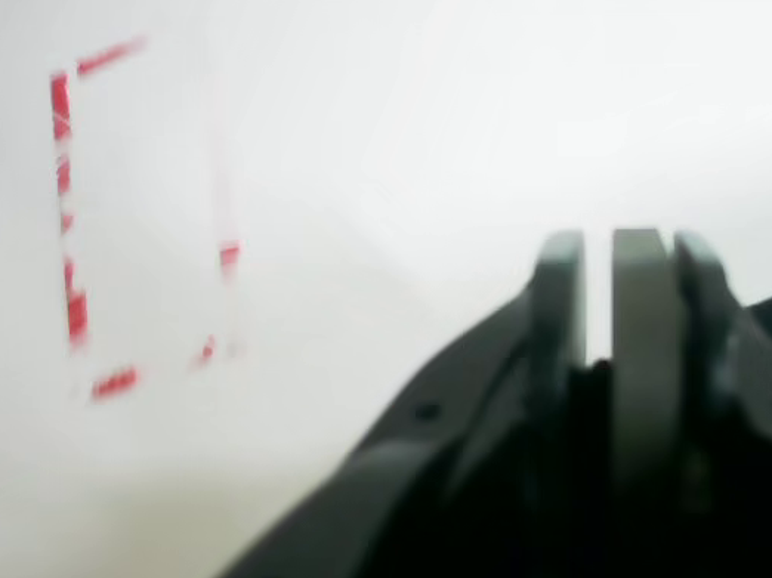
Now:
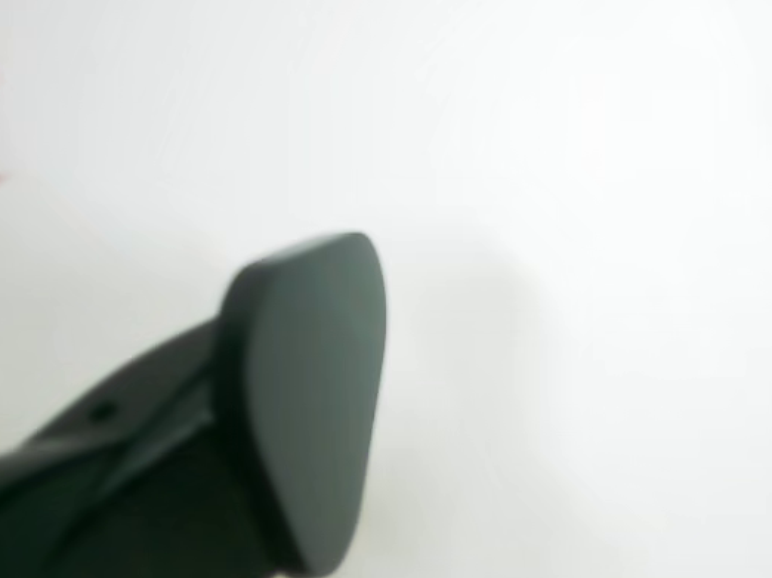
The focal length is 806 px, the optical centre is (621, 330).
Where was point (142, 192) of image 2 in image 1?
[373, 378]
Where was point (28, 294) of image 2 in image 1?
[265, 465]
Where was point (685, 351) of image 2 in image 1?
out of view
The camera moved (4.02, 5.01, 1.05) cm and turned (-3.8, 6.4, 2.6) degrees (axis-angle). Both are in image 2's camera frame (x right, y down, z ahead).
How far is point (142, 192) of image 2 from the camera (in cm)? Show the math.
In image 1: (373, 378)
Lens distortion: small
Without the rotation = (373, 378) rotated by (3.8, -6.4, -2.6) degrees = (273, 339)
Disparity in y = 339 - 192 = 147 px
Pixels from centre = 339 - 330 = 9 px
Depth = (focal length * move down - pixels from centre * move ahead) / disparity = (806 * 5.01 - 9 * 1.05) / 147 = (4038.06 - 9.45) / 147 = 4028.61 / 147 = 27.4 cm
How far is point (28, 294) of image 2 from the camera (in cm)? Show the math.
In image 1: (265, 465)
Lens distortion: small
Without the rotation = (265, 465) rotated by (3.8, -6.4, -2.6) degrees = (161, 436)
Disparity in y = 436 - 294 = 142 px
Pixels from centre = 436 - 330 = 106 px
Depth = (focal length * move down - pixels from centre * move ahead) / disparity = (806 * 5.01 - 106 * 1.05) / 142 = (4038.06 - 111.3) / 142 = 3926.76 / 142 = 27.7 cm
